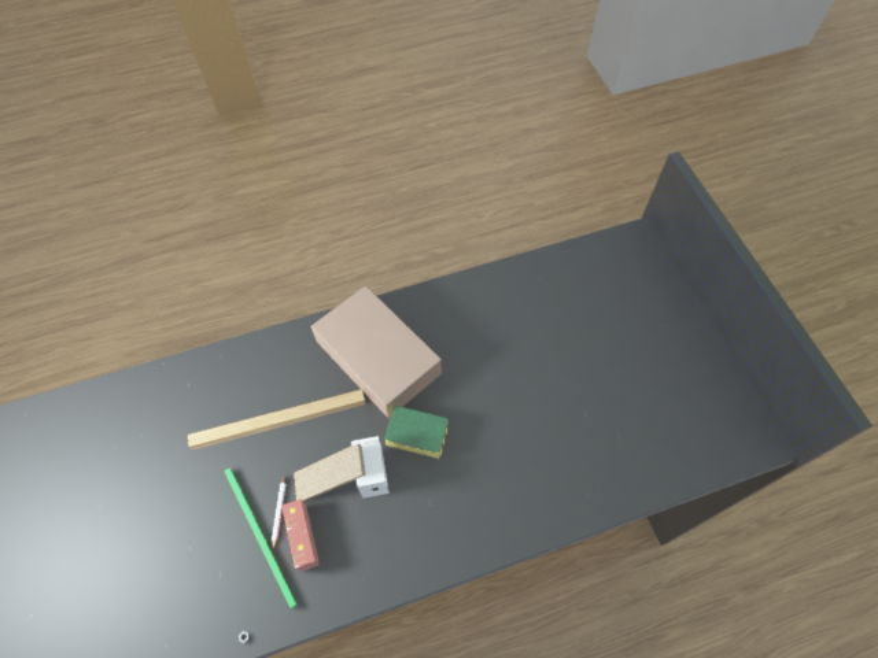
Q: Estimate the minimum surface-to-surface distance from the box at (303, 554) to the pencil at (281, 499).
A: 7 mm.
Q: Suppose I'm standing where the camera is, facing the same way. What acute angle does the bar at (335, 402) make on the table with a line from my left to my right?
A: 16°.
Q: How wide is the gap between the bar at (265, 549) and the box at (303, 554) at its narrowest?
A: 24 mm.
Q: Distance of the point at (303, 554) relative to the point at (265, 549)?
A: 70 mm.
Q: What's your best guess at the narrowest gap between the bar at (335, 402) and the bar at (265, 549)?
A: 52 mm.
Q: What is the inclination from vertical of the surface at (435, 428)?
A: 90°.
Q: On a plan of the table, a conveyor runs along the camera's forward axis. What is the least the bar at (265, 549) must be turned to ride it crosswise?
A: 57°.
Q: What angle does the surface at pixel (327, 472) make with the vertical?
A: 54°.
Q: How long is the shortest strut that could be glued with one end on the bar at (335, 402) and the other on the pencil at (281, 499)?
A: 87 mm.
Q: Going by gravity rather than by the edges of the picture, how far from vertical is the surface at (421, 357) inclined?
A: 90°.
